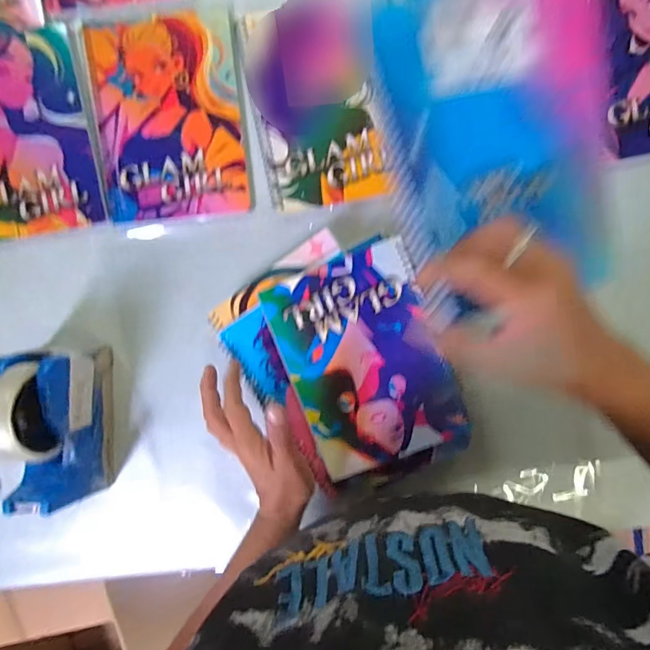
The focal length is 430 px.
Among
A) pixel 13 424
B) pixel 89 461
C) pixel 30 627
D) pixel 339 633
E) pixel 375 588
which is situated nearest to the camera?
pixel 339 633

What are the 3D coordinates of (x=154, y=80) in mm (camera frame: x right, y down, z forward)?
(-165, -240, 474)

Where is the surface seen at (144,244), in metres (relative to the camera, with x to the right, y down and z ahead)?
(-0.185, -0.080, 0.483)

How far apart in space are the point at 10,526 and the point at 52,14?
1.771 ft

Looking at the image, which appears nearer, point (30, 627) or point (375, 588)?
point (375, 588)

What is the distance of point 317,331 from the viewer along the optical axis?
416 millimetres

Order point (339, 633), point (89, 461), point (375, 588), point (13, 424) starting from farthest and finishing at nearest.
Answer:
point (89, 461) → point (13, 424) → point (375, 588) → point (339, 633)

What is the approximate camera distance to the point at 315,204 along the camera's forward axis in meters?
0.461

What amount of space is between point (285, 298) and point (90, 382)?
8.86 inches

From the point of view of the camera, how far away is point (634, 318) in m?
0.412

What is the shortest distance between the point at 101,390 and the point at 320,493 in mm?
258

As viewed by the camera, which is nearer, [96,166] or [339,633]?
[339,633]

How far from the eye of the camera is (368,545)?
10.44 inches

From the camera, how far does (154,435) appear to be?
0.493m

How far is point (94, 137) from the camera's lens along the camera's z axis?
0.485m

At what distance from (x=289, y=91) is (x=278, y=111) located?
23mm

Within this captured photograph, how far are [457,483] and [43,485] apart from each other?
41.8 centimetres

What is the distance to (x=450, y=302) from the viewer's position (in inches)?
9.51

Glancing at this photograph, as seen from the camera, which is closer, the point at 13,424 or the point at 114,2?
the point at 13,424

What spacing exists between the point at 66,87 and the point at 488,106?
1.409 ft

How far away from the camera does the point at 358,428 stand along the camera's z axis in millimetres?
410

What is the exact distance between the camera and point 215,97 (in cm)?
47.0

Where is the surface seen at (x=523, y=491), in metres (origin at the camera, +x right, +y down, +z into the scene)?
(0.217, 0.182, 0.437)
